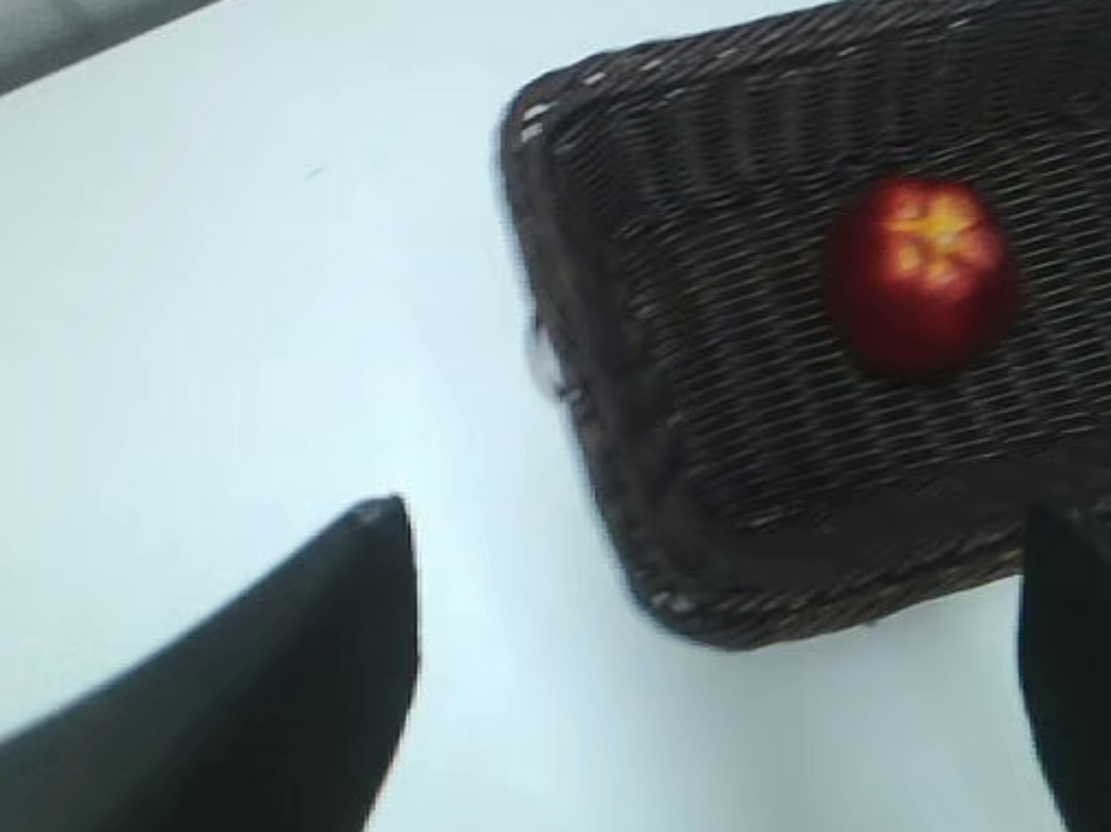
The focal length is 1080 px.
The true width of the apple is 66 mm.
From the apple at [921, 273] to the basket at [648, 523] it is 145 mm.
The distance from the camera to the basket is 323 mm.
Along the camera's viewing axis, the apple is 399 mm out.
